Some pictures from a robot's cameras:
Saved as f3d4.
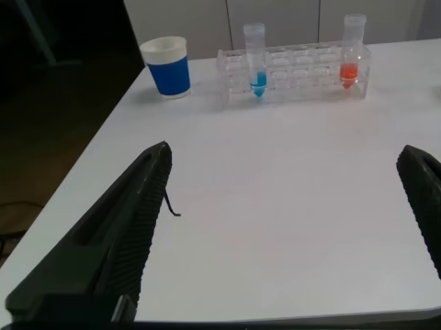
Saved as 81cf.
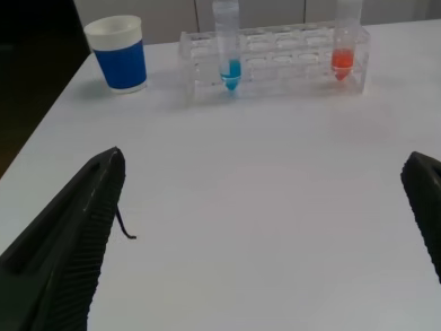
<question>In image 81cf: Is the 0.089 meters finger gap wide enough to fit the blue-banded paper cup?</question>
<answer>Yes.</answer>
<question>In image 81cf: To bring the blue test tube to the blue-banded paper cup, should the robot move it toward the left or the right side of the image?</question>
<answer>left</answer>
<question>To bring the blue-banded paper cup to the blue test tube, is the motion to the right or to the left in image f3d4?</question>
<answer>right</answer>
